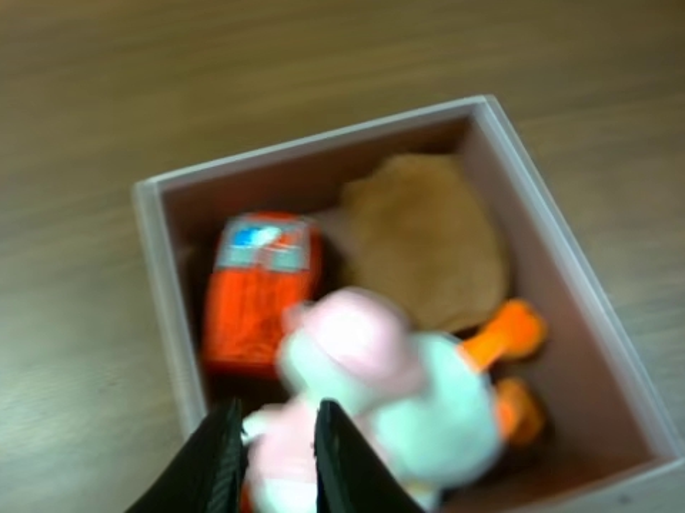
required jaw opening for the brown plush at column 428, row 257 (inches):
3
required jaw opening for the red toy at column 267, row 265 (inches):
2
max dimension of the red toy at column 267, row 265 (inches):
3
